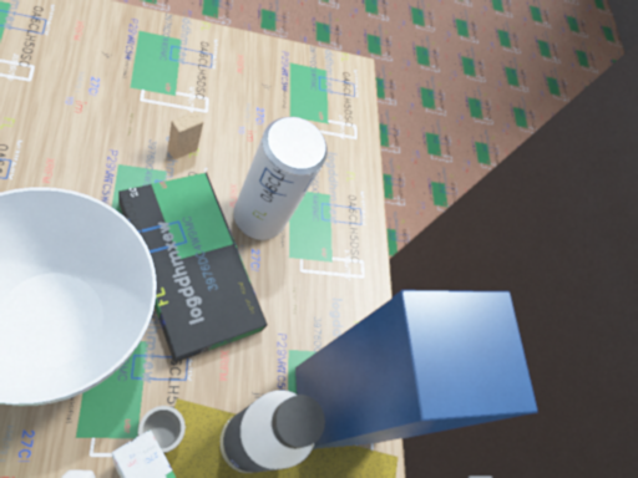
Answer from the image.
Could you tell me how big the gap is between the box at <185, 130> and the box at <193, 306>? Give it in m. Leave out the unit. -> 0.031
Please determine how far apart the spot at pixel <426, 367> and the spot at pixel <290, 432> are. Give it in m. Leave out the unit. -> 0.091
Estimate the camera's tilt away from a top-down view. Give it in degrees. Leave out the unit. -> 30
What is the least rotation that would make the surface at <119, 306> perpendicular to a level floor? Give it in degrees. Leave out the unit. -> 41
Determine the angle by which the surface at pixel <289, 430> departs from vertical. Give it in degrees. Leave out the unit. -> 90
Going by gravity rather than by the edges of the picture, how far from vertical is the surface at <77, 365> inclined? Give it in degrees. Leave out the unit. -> 46
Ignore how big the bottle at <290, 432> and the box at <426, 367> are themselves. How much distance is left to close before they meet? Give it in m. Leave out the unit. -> 0.019
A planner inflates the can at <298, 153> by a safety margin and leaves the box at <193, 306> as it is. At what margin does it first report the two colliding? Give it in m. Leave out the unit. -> 0.013
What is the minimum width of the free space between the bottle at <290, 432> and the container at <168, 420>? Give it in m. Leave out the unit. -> 0.032
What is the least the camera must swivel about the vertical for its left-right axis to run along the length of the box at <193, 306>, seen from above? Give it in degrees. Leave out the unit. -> 66
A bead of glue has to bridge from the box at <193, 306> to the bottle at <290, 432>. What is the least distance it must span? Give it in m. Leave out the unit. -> 0.058
